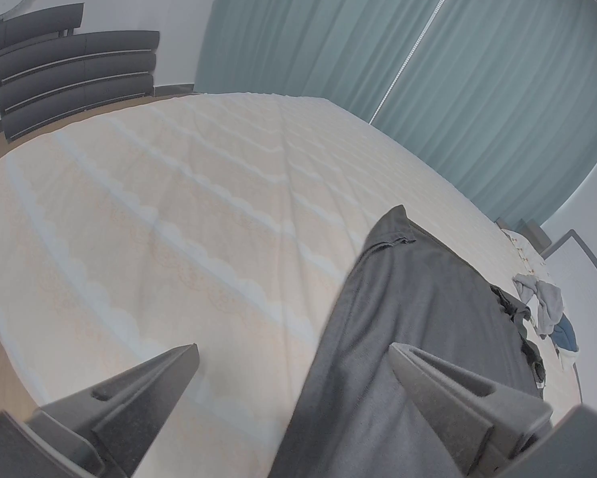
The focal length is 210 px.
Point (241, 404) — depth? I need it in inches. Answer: 3.9 inches.
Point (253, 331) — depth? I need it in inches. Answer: 5.3 inches.
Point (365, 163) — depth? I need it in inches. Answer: 19.3 inches.
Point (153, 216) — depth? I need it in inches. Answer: 6.2 inches.
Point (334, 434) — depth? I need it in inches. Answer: 3.9 inches.
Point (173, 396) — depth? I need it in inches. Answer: 2.5 inches.
